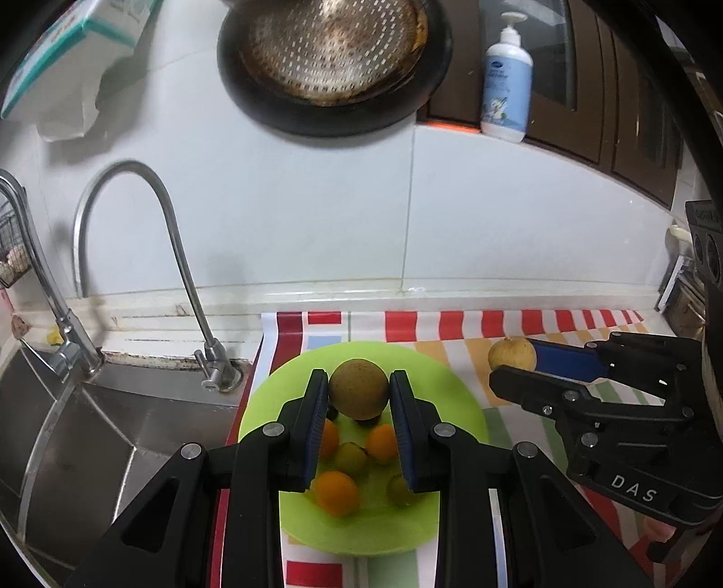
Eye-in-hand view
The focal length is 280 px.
**Work out how far pixel <289, 496> is from the camera's viewpoint. Round it. Say it as you would aloud.**
seventeen centimetres

**What depth would a depth sensor at the camera report for pixel <358, 461>? Round it. Say it as you would aloud.**
nineteen centimetres

**How far from pixel <483, 206> is pixel <287, 107>? Round it. Say it as you would aloud.**
twenty-four centimetres

**Which of pixel <385, 83> and pixel <556, 296> is at the greater distance from the camera?**
pixel <556, 296>

**What depth does the camera see pixel <287, 107> at? Round it. Say it as you would aloud.**
nineteen centimetres

**Range to pixel <483, 206>? Round it. Say it as you would aloud.**
twenty-nine centimetres

